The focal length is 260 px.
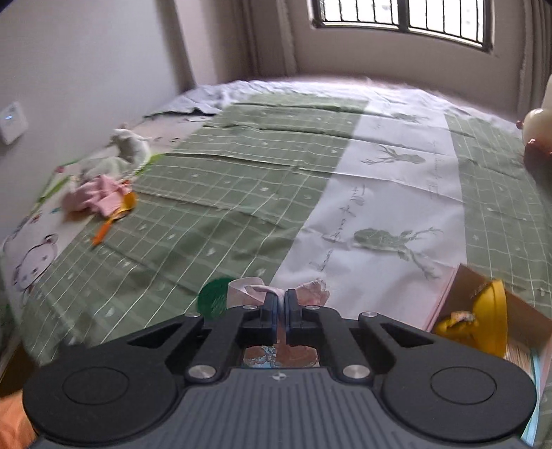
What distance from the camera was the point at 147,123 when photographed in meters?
1.066

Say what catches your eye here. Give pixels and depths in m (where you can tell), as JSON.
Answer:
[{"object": "green checked bedspread", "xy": [240, 192], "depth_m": 0.555}, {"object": "round cream plush", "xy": [538, 133]}, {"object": "pink cardboard box", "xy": [526, 324]}, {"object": "thin pink plastic packet", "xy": [248, 289]}]

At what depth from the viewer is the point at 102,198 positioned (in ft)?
1.953

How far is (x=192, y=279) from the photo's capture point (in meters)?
0.408

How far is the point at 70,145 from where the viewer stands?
98.2 cm

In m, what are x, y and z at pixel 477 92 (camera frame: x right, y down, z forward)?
(1.445, -0.967, 1.290)

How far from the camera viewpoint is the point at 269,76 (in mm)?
1924

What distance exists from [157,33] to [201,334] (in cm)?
178.3

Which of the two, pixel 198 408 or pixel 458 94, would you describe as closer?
pixel 198 408

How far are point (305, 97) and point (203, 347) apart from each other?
1053 millimetres

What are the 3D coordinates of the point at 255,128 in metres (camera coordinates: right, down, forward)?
(-0.064, -0.304, 0.792)

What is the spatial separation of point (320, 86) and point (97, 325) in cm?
121.1

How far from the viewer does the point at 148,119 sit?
1.133 metres

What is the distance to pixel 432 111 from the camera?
783 millimetres

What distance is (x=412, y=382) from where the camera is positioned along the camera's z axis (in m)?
0.046

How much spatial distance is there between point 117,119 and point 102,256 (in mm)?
1111

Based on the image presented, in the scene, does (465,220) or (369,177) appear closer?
(465,220)

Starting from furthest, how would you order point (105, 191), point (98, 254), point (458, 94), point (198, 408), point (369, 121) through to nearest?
1. point (458, 94)
2. point (369, 121)
3. point (105, 191)
4. point (98, 254)
5. point (198, 408)
